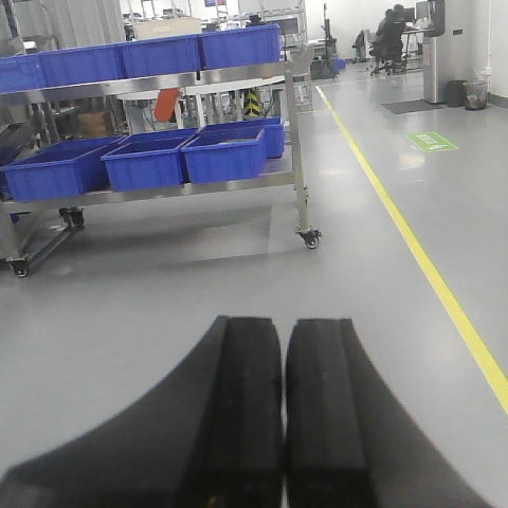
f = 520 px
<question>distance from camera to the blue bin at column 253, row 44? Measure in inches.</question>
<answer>87.4 in</answer>
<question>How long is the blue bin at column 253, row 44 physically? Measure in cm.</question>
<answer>33.1 cm</answer>
